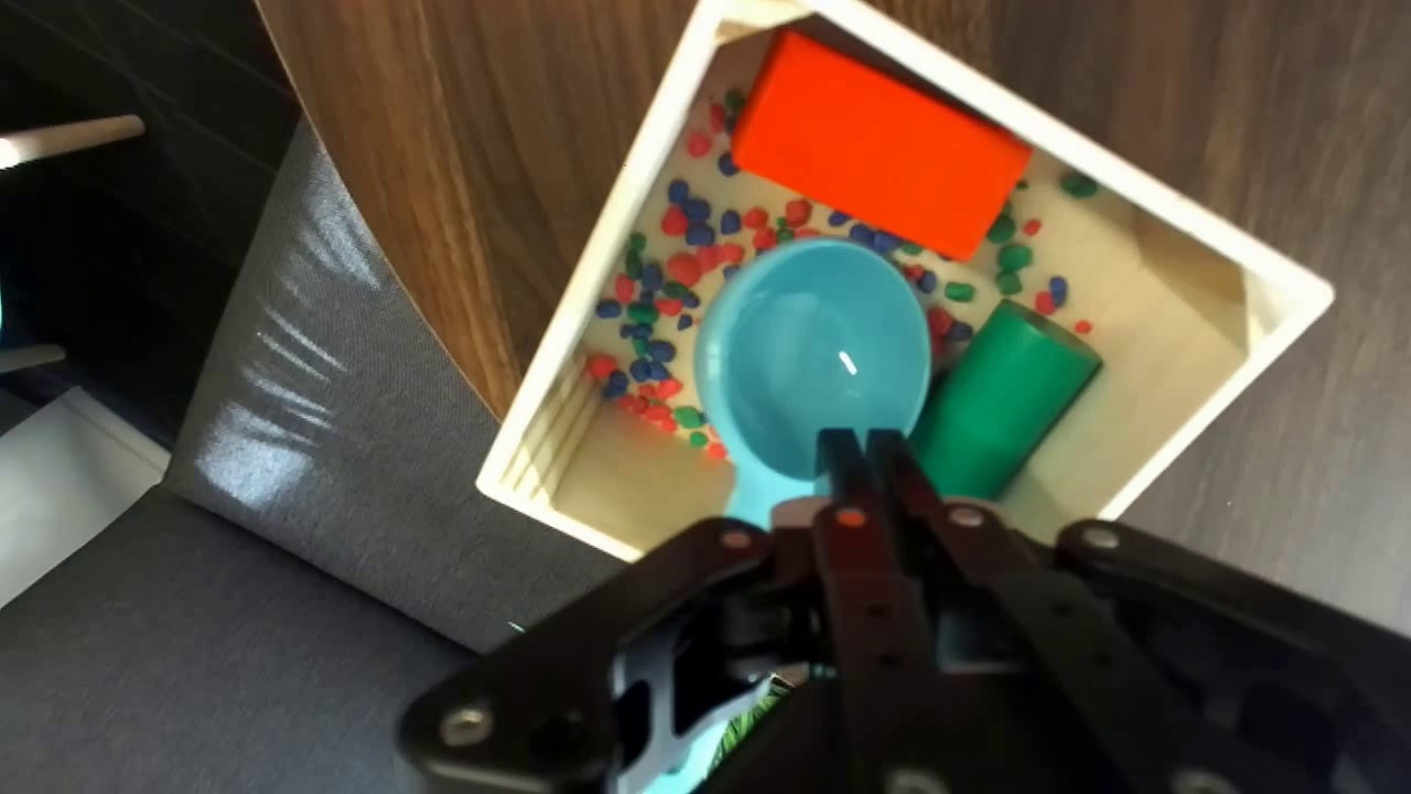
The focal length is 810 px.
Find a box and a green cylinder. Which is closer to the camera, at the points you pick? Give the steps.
Box: pixel (1075, 148), depth ≈ 14.6 cm
Green cylinder: pixel (1010, 397), depth ≈ 20.8 cm
Depths: 14.6 < 20.8
Answer: box
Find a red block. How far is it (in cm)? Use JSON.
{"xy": [882, 143], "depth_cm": 17.5}
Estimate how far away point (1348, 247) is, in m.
0.211
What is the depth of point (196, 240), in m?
1.300
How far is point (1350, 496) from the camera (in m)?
0.245
